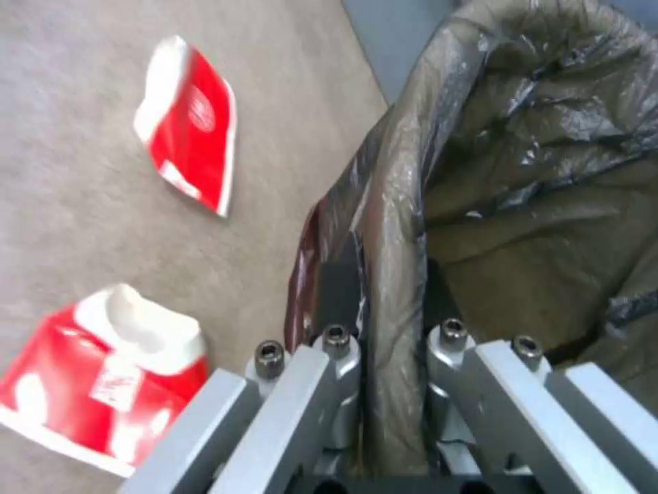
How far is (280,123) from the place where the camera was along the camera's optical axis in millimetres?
393

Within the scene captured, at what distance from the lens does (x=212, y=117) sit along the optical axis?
0.330m

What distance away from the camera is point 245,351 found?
27.8 cm

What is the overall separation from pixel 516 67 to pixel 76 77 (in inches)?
14.32

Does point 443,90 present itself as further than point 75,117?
No

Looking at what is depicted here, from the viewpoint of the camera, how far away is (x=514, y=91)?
167mm

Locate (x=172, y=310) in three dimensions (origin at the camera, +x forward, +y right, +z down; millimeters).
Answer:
(260, -122, 33)

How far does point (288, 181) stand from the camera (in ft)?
1.204

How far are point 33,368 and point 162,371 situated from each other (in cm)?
6.8

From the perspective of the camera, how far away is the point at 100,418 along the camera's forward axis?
7.68 inches

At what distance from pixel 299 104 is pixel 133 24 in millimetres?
190

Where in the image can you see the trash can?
(521, 171)

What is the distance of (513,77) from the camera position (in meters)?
0.162

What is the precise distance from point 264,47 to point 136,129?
18.8 cm

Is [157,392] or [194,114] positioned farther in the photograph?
[194,114]

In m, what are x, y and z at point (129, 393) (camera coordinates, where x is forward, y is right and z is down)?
(0.201, -0.120, 0.063)

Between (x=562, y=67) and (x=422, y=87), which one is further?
(x=562, y=67)

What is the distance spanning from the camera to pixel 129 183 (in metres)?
0.289
